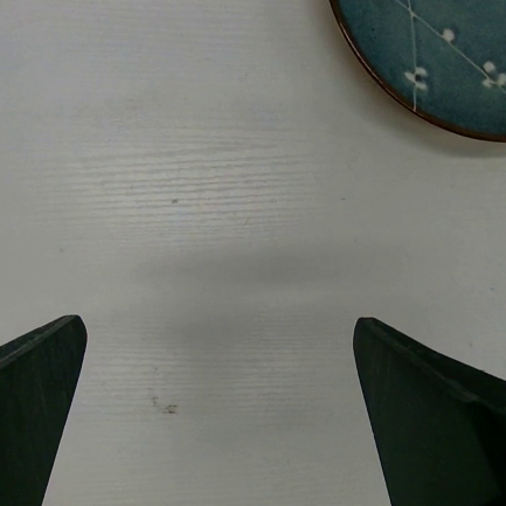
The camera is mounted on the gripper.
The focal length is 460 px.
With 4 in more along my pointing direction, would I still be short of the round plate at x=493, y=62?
Yes.
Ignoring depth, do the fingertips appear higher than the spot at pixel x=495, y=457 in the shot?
Yes.
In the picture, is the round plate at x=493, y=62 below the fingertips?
No.
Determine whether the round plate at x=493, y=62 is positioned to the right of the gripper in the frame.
Yes.
